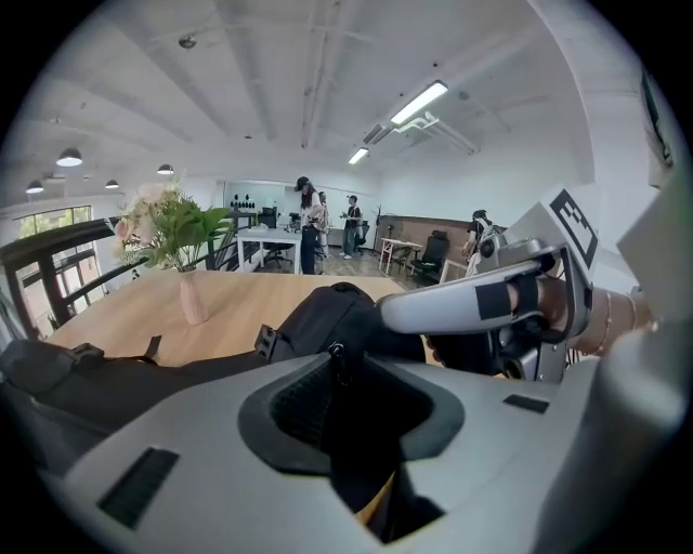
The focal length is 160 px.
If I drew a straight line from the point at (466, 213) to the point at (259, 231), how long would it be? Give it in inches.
140.7 inches.
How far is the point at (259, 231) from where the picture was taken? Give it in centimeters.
218.6 centimeters.
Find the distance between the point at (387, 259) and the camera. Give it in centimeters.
385.3 centimeters.
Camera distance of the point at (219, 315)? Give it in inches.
13.8 inches.
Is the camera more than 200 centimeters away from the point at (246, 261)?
Yes.
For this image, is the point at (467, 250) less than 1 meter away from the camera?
No.
